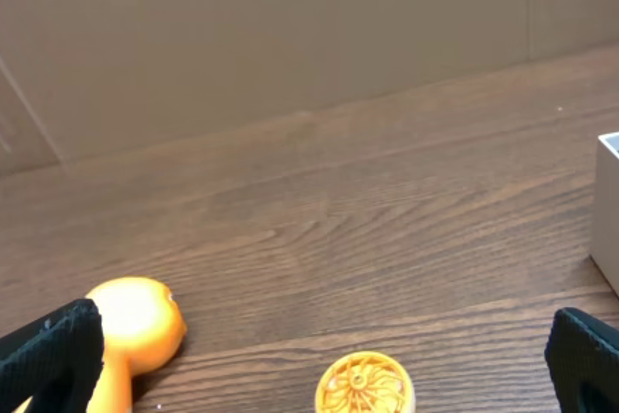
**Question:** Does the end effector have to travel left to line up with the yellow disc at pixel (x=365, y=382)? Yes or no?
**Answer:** No

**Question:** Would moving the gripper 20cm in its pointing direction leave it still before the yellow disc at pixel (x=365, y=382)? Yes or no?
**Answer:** No

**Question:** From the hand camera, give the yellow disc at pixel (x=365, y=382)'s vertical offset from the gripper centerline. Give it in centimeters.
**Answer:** Down by 13.7cm

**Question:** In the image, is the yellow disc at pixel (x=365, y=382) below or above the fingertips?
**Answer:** Below

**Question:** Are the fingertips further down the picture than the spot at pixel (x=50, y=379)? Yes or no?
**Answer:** No

